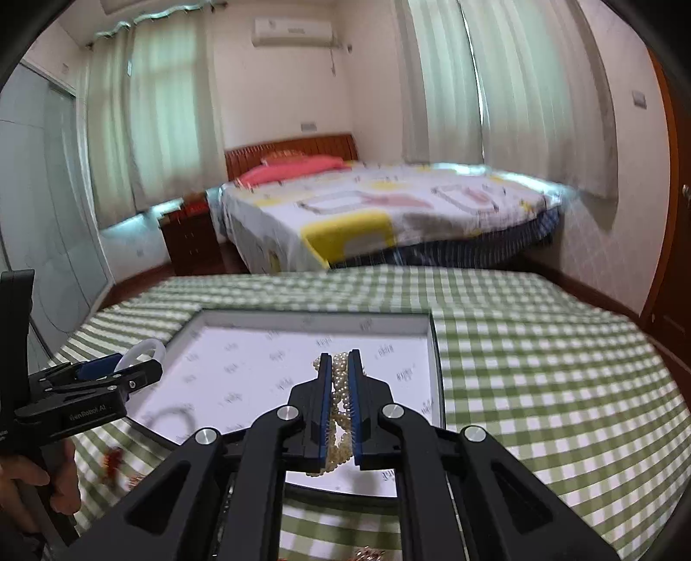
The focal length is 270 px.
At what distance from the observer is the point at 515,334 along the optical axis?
11.07 inches

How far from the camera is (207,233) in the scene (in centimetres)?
195.7

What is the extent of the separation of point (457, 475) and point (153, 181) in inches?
101.71

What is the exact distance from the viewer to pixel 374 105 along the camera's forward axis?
80.70 inches

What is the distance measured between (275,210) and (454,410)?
2.283 ft

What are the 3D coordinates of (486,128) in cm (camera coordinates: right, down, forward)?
(93.4, -105.5, 122.2)

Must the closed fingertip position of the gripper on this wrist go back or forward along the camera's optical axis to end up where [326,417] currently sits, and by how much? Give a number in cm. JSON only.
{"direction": "back", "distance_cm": 4.9}

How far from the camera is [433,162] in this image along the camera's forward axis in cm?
166.1

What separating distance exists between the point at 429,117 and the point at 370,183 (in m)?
1.034

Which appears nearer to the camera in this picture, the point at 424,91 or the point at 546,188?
the point at 546,188

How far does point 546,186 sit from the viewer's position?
1035 mm

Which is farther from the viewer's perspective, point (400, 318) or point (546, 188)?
point (546, 188)

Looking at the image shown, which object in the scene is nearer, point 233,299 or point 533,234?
point 233,299

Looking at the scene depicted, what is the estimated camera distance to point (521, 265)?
1.348 m

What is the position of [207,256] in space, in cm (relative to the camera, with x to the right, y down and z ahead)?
(-111.0, -34.1, 203.3)

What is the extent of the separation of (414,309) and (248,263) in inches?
46.89

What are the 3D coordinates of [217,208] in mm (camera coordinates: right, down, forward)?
(-1111, -809, 2155)

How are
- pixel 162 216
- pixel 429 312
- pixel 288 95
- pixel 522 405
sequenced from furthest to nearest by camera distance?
pixel 288 95, pixel 162 216, pixel 429 312, pixel 522 405

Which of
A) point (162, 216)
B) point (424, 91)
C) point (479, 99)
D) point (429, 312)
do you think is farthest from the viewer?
point (162, 216)

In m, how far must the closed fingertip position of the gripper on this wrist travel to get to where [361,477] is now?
0.113

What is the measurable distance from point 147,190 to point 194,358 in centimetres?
227.7

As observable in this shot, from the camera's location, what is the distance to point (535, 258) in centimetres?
128.7

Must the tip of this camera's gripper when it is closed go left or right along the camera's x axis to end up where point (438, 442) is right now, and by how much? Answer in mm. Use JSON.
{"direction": "right", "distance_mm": 29}

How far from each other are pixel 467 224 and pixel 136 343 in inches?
34.77

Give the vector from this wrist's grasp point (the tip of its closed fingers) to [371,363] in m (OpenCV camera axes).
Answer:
(0.035, 0.037, 0.153)

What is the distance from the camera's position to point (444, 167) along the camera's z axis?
5.390 feet

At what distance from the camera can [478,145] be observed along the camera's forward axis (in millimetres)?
1334
